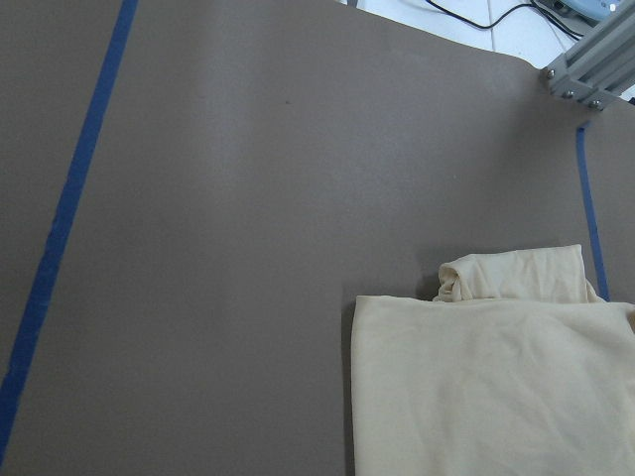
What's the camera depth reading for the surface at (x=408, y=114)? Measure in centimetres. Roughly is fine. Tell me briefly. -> Roughly 37 cm from the viewpoint.
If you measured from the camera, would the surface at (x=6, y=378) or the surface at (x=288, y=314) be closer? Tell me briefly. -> The surface at (x=6, y=378) is nearer.
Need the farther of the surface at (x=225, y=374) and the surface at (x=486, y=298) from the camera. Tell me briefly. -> The surface at (x=486, y=298) is deeper.
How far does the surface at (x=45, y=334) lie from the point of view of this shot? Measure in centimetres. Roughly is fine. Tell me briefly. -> 24 cm, roughly.
